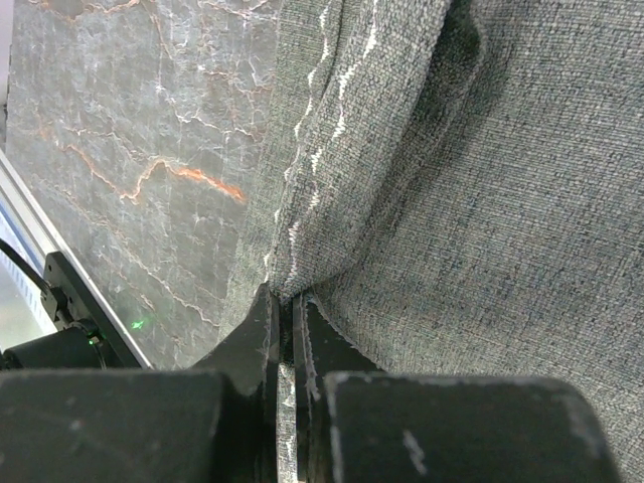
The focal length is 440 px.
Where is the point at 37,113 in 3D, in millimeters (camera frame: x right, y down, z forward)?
(-237, -107, 346)

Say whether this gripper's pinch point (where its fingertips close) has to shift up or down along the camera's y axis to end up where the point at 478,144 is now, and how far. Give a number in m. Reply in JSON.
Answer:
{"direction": "up", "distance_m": 0.049}

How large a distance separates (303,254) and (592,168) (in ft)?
0.292

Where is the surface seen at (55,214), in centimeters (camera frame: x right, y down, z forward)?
(-23.3, -2.3, 36.5)

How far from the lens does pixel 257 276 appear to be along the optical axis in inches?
8.66

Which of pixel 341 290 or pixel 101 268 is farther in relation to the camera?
pixel 101 268

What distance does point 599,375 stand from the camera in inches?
5.46

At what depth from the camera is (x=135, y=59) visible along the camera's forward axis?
0.837 feet

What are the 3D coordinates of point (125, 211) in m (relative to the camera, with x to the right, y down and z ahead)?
(-0.138, -0.021, 0.295)

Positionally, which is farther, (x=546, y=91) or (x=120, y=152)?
(x=120, y=152)

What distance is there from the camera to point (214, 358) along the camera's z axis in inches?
3.24

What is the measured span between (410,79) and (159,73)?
0.603 feet

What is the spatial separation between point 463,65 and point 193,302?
203 mm

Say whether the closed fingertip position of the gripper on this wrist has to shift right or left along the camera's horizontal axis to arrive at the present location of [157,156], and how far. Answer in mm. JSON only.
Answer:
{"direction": "left", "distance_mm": 90}

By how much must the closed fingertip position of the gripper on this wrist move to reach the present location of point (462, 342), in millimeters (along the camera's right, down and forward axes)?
(61, 19, 8)

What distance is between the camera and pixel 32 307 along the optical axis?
16.90 inches

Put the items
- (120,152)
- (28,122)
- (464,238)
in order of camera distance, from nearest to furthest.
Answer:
1. (464,238)
2. (120,152)
3. (28,122)

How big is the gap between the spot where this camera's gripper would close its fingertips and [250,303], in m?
0.087

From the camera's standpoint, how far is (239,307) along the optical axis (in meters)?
0.234

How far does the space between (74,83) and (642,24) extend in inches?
12.75

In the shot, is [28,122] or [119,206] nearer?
[119,206]

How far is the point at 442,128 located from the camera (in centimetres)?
14.3

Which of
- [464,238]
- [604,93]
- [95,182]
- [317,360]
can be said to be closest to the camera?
[317,360]

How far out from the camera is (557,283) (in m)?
0.142

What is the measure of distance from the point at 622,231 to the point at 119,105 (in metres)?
0.275

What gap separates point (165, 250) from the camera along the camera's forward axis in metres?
0.276

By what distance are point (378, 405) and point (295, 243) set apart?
95 mm
